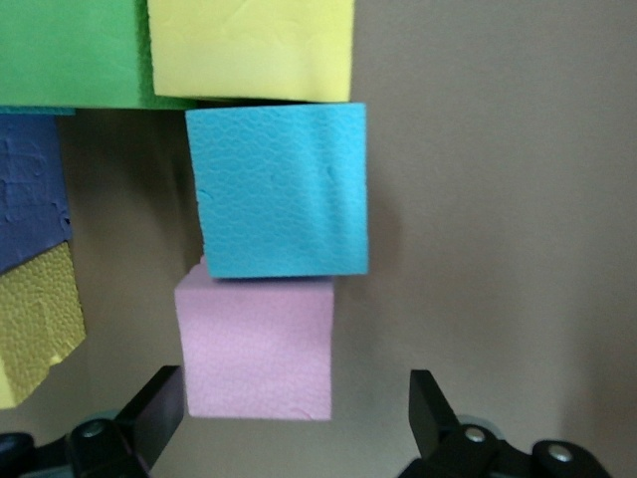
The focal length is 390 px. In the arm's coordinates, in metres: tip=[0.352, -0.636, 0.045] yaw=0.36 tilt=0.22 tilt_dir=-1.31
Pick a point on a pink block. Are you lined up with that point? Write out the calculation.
Pink block: pixel (255, 336)
Going straight down, the gripper lands at: (297, 389)
Offset right in the image ≈ -0.014 m
Offset up in the image ≈ 0.030 m
Image right, in the arm's axes = (cos(yaw), sin(yaw)) = (cos(0.36), sin(0.36)) = (0.936, 0.352)
Image up, in the arm's axes = (-sin(yaw), cos(yaw)) = (-0.352, 0.936)
Move = offset right * image right + offset up * image up = -0.014 * (0.936, 0.352) + 0.030 * (-0.352, 0.936) = (-0.024, 0.023) m
Goal = tip + move = (0.352, -0.636) + (-0.024, 0.023) = (0.328, -0.613) m
Distance to move = sqrt((-0.024)^2 + 0.023^2) = 0.033 m
Lined up (within 0.02 m)? 0.033 >= 0.02, so no
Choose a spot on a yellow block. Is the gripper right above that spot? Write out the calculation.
Yellow block: pixel (224, 49)
Going straight down, the gripper lands at: (297, 389)
Offset right in the image ≈ -0.018 m
Offset up in the image ≈ 0.131 m
Image right, in the arm's axes = (cos(yaw), sin(yaw)) = (cos(0.36), sin(0.36)) = (0.936, 0.352)
Image up, in the arm's axes = (-sin(yaw), cos(yaw)) = (-0.352, 0.936)
Move = offset right * image right + offset up * image up = -0.018 * (0.936, 0.352) + 0.131 * (-0.352, 0.936) = (-0.063, 0.116) m
Goal = tip + move = (0.352, -0.636) + (-0.063, 0.116) = (0.289, -0.520) m
Distance to move = sqrt((-0.063)^2 + 0.116^2) = 0.132 m
Lined up (within 0.02 m)? 0.132 >= 0.02, so no
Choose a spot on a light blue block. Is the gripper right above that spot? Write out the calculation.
Light blue block: pixel (282, 191)
Going straight down, the gripper lands at: (297, 389)
Offset right in the image ≈ -0.002 m
Offset up in the image ≈ 0.085 m
Image right, in the arm's axes = (cos(yaw), sin(yaw)) = (cos(0.36), sin(0.36)) = (0.936, 0.352)
Image up, in the arm's axes = (-sin(yaw), cos(yaw)) = (-0.352, 0.936)
Move = offset right * image right + offset up * image up = -0.002 * (0.936, 0.352) + 0.085 * (-0.352, 0.936) = (-0.032, 0.079) m
Goal = tip + move = (0.352, -0.636) + (-0.032, 0.079) = (0.320, -0.557) m
Distance to move = sqrt((-0.032)^2 + 0.079^2) = 0.085 m
Lined up (within 0.02 m)? 0.085 >= 0.02, so no
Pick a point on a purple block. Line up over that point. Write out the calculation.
Purple block: pixel (34, 208)
Going straight down, the gripper lands at: (297, 389)
Offset right in the image ≈ -0.117 m
Offset up in the image ≈ 0.074 m
Image right, in the arm's axes = (cos(yaw), sin(yaw)) = (cos(0.36), sin(0.36)) = (0.936, 0.352)
Image up, in the arm's axes = (-sin(yaw), cos(yaw)) = (-0.352, 0.936)
Move = offset right * image right + offset up * image up = -0.117 * (0.936, 0.352) + 0.074 * (-0.352, 0.936) = (-0.136, 0.028) m
Goal = tip + move = (0.352, -0.636) + (-0.136, 0.028) = (0.216, -0.608) m
Distance to move = sqrt((-0.136)^2 + 0.028^2) = 0.139 m
Lined up before moving (within 0.02 m)? 0.139 >= 0.02, so no
